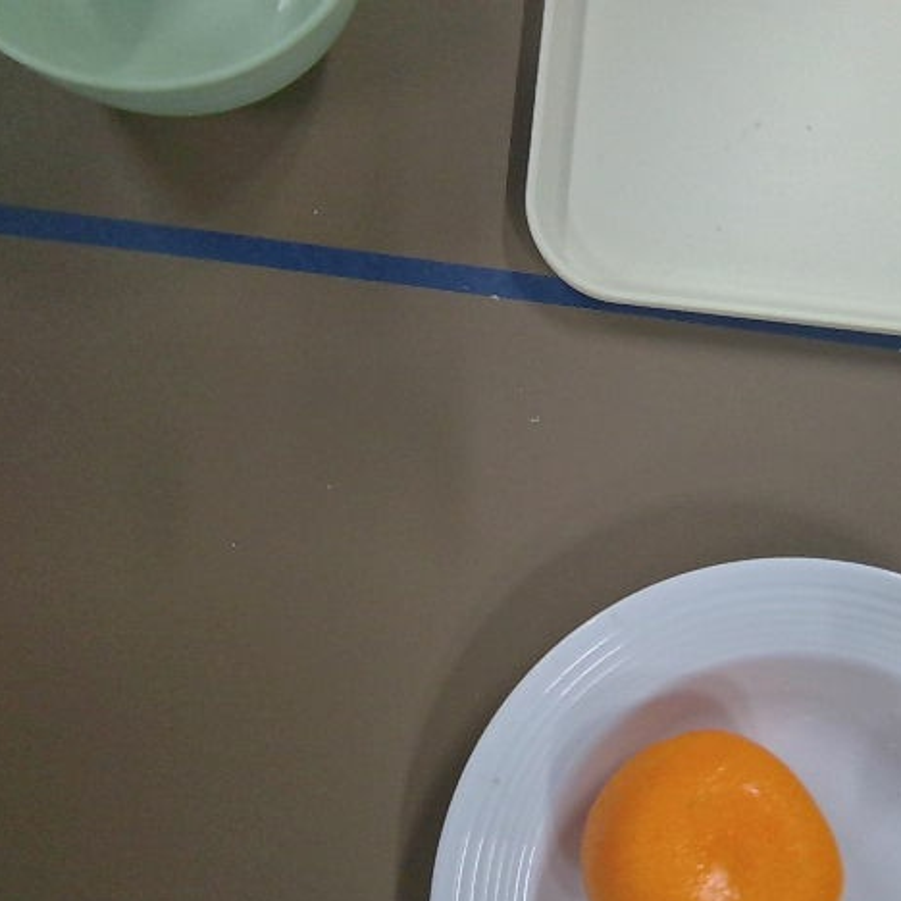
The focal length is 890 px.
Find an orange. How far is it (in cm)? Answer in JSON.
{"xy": [703, 832], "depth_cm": 25.5}
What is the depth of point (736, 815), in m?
0.257
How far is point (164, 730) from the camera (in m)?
0.294
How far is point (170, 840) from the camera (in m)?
0.292
